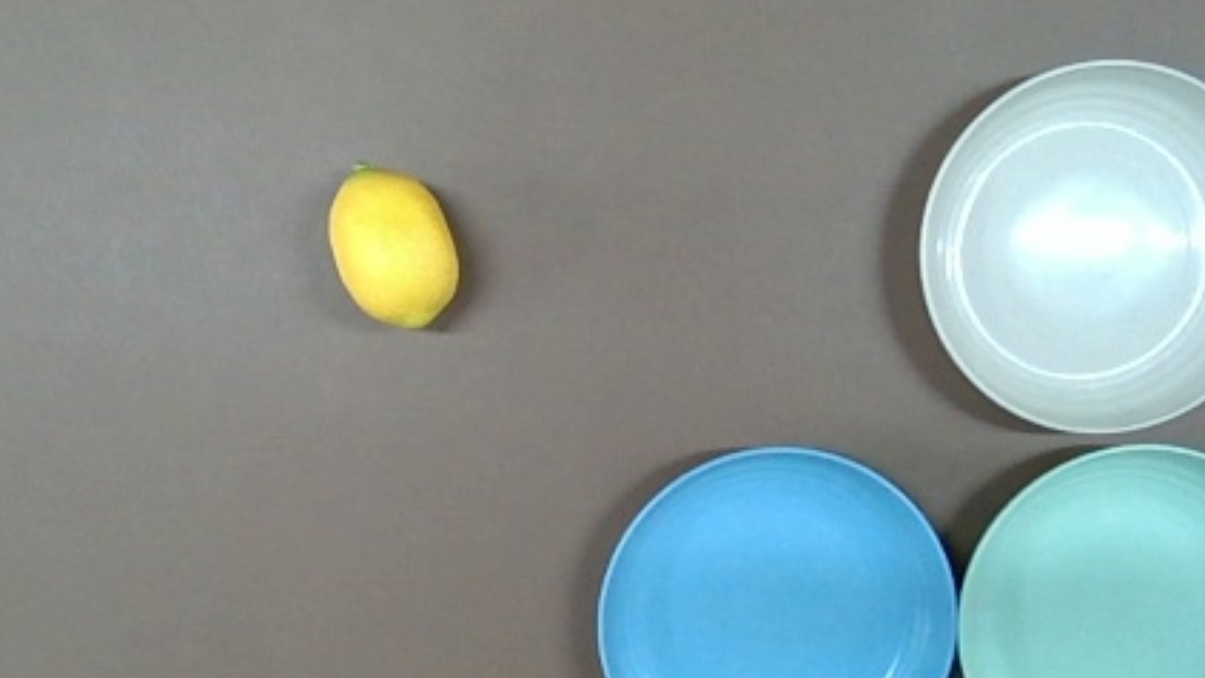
Please work out how wide the lemon is. Answer in millimetres. The lemon is approximately 62 millimetres in width.
